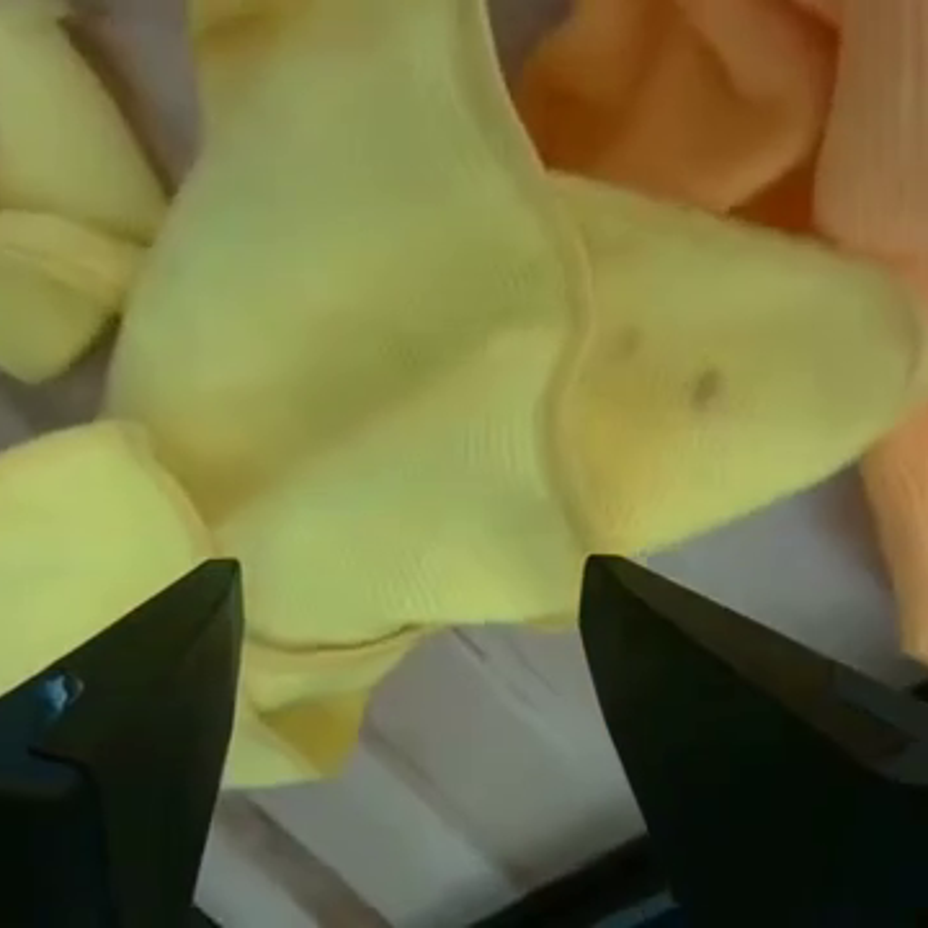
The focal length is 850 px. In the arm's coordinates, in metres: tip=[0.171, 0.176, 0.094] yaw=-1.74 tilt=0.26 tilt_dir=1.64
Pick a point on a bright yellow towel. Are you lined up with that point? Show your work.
Bright yellow towel: at (480, 369)
Spot straight below the gripper: (476, 467)
Gap right in the picture: about -0.001 m
Gap up in the picture: about 0.016 m
Picture right, in the arm's axes = (cos(yaw), sin(yaw)) = (cos(-1.74), sin(-1.74)) = (-0.168, -0.986)
Picture up, in the arm's axes = (-sin(yaw), cos(yaw)) = (0.986, -0.168)
Move = gap right * picture right + gap up * picture up = -0.001 * (-0.168, -0.986) + 0.016 * (0.986, -0.168) = (0.016, -0.002) m
New position = tip + move = (0.171, 0.176) + (0.016, -0.002) = (0.187, 0.174) m
Length of the move = sqrt(0.016^2 + (-0.002)^2) = 0.016 m
Lined up (within 0.02 m)? 0.016 < 0.02, so yes
